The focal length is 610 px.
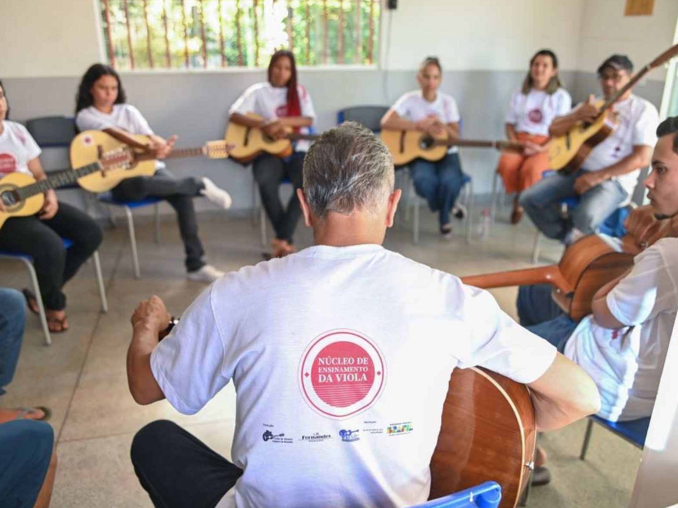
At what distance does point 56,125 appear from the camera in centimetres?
400

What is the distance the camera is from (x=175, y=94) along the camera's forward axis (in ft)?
14.0

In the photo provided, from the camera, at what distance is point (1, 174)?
2.80 metres

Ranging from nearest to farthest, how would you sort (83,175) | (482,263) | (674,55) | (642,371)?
(642,371), (674,55), (83,175), (482,263)

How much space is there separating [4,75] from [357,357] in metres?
3.95

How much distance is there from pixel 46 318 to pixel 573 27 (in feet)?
14.2

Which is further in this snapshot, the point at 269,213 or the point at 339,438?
the point at 269,213

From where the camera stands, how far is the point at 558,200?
352 centimetres

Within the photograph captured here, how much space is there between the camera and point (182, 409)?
42.9 inches

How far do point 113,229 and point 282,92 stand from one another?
1.59 meters

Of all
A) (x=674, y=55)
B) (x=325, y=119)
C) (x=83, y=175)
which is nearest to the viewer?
(x=674, y=55)

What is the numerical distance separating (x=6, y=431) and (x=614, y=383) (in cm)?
144

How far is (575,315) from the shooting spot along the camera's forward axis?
1.81m

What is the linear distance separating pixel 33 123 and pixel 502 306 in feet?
10.3

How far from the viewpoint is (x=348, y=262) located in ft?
3.28

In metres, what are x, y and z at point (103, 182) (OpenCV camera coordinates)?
(-1.25, -0.38, 3.23)

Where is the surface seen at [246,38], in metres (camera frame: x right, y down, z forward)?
(-0.66, -1.54, 4.34)

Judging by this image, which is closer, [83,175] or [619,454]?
[619,454]

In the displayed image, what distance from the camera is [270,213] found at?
12.9ft

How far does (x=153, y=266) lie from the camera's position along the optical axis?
12.2ft

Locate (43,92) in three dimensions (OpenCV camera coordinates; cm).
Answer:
(-195, -107, 404)

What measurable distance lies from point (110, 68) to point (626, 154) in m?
2.93

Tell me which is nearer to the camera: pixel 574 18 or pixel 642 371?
pixel 642 371
